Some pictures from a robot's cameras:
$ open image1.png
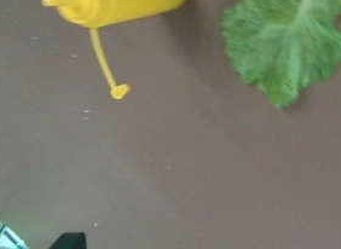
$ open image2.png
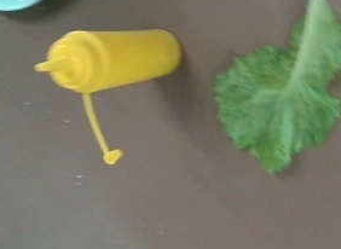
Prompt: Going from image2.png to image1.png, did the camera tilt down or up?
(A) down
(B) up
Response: A

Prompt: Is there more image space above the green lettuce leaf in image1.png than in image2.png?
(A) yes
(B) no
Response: B

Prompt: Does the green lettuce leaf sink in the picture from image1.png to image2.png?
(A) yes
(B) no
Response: A

